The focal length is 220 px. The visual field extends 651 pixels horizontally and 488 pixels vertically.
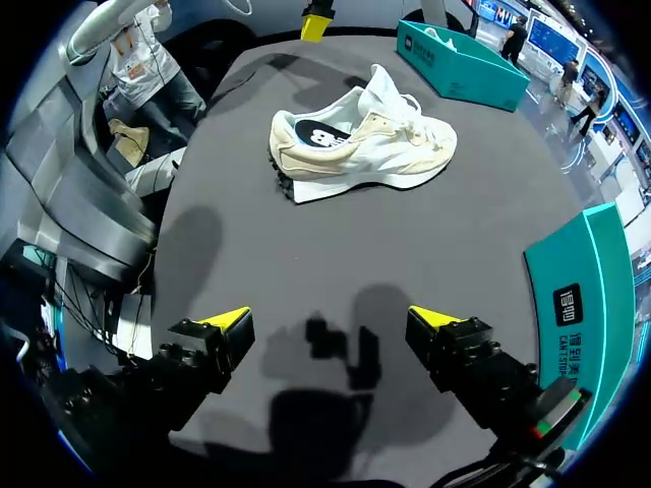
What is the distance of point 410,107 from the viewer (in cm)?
23.6

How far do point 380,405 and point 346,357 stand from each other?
3.05 inches

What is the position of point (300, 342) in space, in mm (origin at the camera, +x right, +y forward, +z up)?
(-34, 226, -125)

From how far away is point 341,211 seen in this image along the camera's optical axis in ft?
0.954

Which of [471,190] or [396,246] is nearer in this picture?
[396,246]

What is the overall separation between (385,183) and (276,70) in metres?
0.531

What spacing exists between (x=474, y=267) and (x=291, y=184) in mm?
277

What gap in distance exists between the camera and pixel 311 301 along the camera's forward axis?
24.5 centimetres

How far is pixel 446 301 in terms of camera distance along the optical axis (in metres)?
0.232

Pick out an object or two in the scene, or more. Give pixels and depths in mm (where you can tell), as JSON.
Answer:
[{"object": "teal wall", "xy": [584, 295]}, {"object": "shoe", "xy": [356, 146], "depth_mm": 227}]

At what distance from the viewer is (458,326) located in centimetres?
7.1

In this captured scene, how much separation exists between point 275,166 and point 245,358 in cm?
24.8

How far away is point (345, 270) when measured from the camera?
258 mm

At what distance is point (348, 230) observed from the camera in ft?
0.917

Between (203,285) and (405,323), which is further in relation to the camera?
(203,285)

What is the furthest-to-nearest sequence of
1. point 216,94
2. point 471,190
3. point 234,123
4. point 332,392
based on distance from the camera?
1. point 216,94
2. point 234,123
3. point 471,190
4. point 332,392

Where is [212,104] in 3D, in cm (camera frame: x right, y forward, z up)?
(-32.9, 45.4, 36.1)

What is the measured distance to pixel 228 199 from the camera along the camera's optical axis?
0.312 meters
